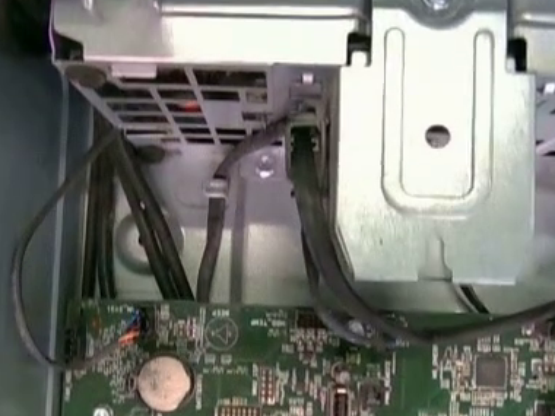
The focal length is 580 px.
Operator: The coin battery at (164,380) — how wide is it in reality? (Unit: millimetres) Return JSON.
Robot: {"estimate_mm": 22}
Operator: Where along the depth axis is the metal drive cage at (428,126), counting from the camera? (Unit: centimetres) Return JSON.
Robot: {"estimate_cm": 14.1}
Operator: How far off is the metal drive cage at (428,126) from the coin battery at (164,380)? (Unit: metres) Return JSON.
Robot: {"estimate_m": 0.132}
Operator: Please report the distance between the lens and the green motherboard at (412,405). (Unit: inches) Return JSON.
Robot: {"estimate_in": 8.6}
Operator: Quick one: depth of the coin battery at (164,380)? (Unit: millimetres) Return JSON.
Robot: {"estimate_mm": 215}
